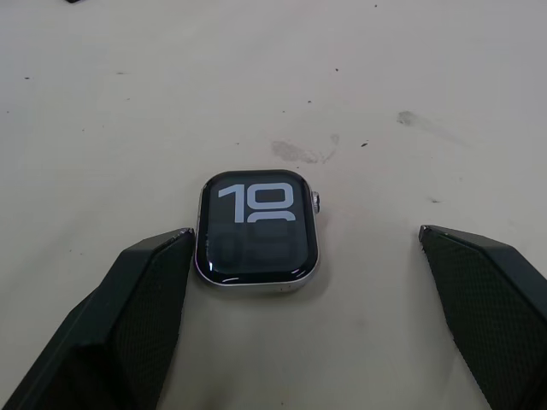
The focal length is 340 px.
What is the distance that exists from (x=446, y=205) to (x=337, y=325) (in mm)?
57

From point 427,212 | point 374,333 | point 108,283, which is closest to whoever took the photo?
point 108,283

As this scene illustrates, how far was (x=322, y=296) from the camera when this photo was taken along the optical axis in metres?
0.093

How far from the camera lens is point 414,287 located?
0.095m

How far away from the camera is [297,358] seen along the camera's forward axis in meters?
0.085

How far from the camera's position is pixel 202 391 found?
0.265 ft

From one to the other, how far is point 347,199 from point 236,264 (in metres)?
0.045

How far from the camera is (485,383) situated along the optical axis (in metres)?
0.071

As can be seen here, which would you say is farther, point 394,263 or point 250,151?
point 250,151

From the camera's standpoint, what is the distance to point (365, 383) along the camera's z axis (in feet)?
0.267

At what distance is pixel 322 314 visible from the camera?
3.57 inches

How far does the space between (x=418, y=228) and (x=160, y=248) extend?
0.078 meters

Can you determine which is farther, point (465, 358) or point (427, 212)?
point (427, 212)

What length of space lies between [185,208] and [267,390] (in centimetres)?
5.9

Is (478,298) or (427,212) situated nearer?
(478,298)

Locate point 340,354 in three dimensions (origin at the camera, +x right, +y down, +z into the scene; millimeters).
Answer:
(18, 39, 85)

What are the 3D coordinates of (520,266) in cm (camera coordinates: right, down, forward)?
(5.2, 1.3, 6.8)

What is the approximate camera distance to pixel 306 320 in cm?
9.0

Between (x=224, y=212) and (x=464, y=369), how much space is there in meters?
0.076

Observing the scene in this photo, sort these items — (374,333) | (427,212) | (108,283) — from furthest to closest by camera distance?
(427,212) > (374,333) > (108,283)

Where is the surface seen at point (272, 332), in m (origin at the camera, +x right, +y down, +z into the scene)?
(0.000, 0.034, 0.089)

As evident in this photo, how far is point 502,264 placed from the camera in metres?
0.069

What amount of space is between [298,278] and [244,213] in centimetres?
2.4
